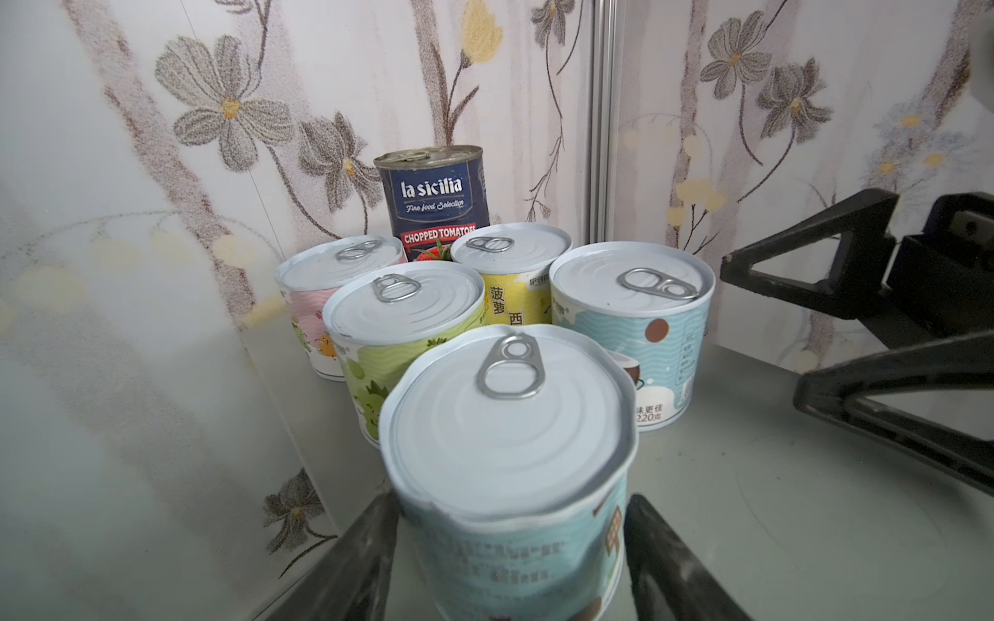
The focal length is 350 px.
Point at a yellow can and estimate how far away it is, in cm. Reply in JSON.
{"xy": [512, 253], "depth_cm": 20.6}
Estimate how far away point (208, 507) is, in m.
0.378
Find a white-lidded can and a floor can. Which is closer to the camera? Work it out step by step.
White-lidded can: at (509, 434), depth ≈ 8.8 cm
Floor can: at (405, 307), depth ≈ 16.0 cm
Compare the depths: 8.8 < 16.0
Answer: white-lidded can
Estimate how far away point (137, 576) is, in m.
0.345
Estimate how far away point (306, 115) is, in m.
0.359
